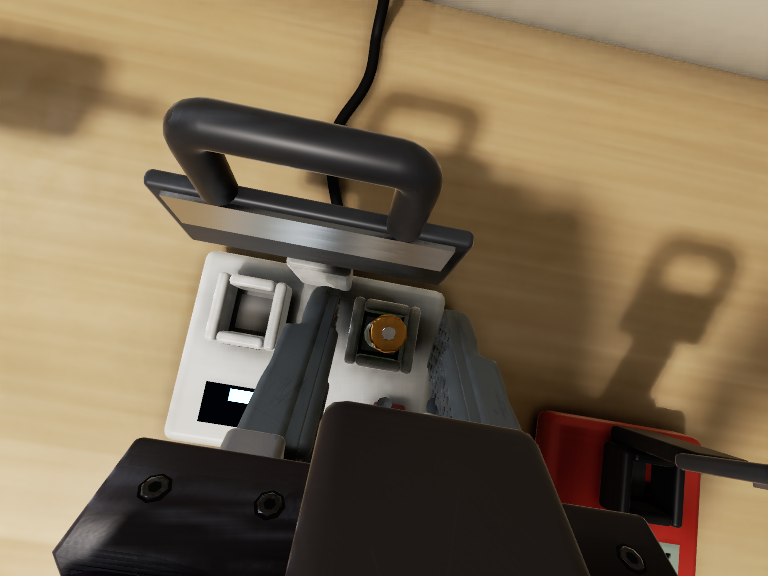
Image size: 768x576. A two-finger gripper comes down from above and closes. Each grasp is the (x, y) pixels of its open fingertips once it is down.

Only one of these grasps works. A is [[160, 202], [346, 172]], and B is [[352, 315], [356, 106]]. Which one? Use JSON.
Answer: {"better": "B", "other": "finger_hits_object"}

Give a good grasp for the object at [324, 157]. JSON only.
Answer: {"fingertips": [[320, 93], [323, 304]]}

